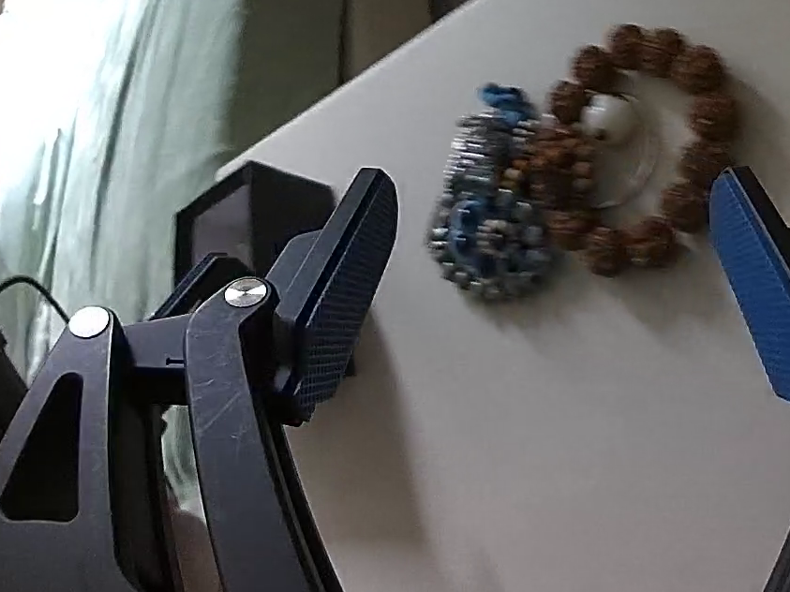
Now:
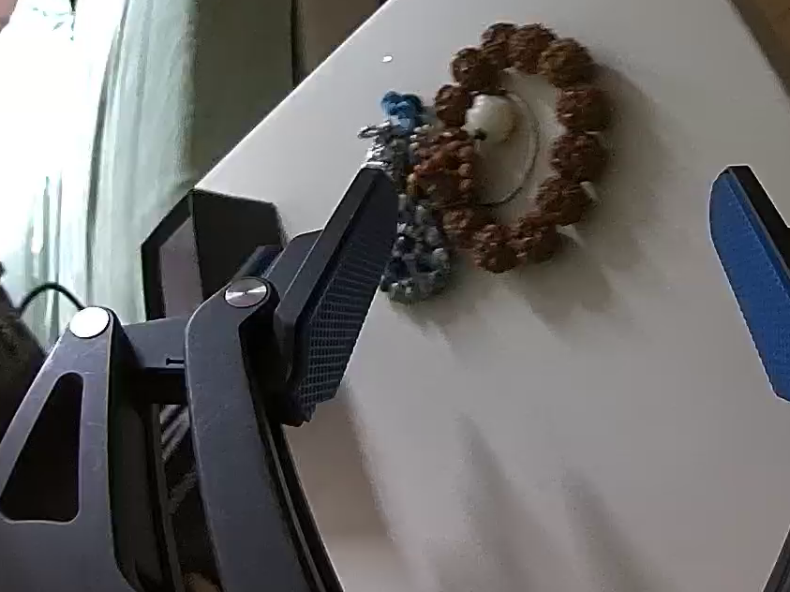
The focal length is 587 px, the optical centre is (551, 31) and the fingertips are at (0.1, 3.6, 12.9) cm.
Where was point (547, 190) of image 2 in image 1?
[675, 195]
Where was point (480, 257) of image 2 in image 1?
[590, 259]
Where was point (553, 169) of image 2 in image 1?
[682, 174]
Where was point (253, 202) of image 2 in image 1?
[311, 183]
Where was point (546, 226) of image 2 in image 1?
[668, 232]
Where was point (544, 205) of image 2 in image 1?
[671, 211]
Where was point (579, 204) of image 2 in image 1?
[704, 213]
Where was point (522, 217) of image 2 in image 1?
[645, 222]
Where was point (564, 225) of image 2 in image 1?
[682, 232]
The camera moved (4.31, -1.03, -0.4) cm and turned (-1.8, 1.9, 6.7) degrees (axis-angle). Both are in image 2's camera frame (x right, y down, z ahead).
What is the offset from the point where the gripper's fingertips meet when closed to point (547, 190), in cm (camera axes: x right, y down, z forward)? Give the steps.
Same point in image 1: (675, 195)
Lens distortion: small
With the camera's turn undone = (675, 195) rotated by (1.8, -1.9, -6.7) degrees = (671, 160)
Shift in x = 671 - 547 = 124 px
Pixels from centre = 671 - 551 = 120 px
Depth = (focal length * move right - pixels from centre * move ahead) / shift = (587 * 4.31 - 120 * (-0.4)) / 124 = (2529.97 - (-48)) / 124 = 2577.97 / 124 = 20.8 cm
Right of the camera: about -0.2 cm
Down from the camera: about 5.8 cm
From the fingertips = (right, down, depth) - fingertips = (-0.2, 5.8, 20.8) - (0.1, 3.6, 12.9) = (-0.3, 2.2, 7.9) cm
Between the fingers? no
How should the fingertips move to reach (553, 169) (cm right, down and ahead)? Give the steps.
Same point in image 1: (682, 174)
Lens distortion: small
With the camera's turn undone = (682, 174) rotated by (1.8, -1.9, -6.7) degrees = (675, 139)
Shift in x = 675 - 553 = 122 px
Pixels from centre = 675 - 551 = 124 px
Depth = (focal length * move right - pixels from centre * move ahead) / shift = (587 * 4.31 - 124 * (-0.4)) / 122 = (2529.97 - (-49.6)) / 122 = 2579.57 / 122 = 21.1 cm
Right of the camera = (x - centre x) * depth / focal length = (553 - 551) * 21.1 / 587 = 0.1 cm
Down from the camera = (y - centre y) * depth / focal length = (169 - 31) * 21.1 / 587 = 5.0 cm
From the fingertips = (right, down, depth) - fingertips = (0.1, 5.0, 21.1) - (0.1, 3.6, 12.9) = (0.0, 1.4, 8.2) cm
Between the fingers? no
